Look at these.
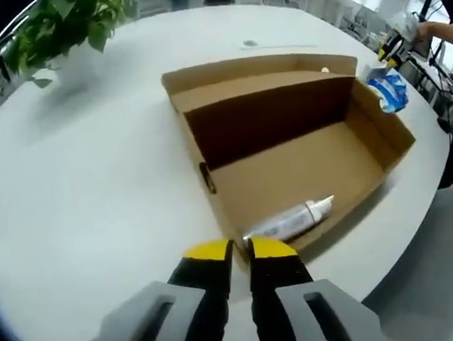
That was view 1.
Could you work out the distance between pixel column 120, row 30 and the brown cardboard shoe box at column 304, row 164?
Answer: roughly 93.4 centimeters
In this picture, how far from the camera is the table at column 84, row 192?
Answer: roughly 22.2 centimeters
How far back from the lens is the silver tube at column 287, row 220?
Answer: roughly 18.2 centimeters
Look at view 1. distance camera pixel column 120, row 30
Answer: roughly 57.5 centimeters
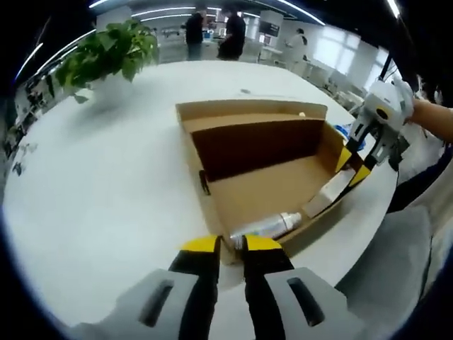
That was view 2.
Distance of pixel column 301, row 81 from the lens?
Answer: roughly 83.4 centimeters
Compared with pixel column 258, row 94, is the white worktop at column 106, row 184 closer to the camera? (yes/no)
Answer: yes
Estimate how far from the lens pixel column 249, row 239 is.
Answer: roughly 10.0 centimeters
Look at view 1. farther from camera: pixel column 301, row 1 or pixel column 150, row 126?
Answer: pixel column 301, row 1
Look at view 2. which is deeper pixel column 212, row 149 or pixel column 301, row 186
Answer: pixel column 301, row 186
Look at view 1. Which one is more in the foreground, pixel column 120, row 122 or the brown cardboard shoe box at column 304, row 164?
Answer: the brown cardboard shoe box at column 304, row 164
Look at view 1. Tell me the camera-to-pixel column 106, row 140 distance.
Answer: roughly 26.8 centimeters
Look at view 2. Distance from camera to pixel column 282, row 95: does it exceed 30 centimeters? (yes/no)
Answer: yes
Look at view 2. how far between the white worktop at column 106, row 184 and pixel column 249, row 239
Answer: roughly 26.3 centimeters
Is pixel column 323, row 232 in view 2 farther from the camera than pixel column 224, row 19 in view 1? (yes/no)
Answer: no
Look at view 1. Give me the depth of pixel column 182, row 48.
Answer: roughly 42.0 centimeters
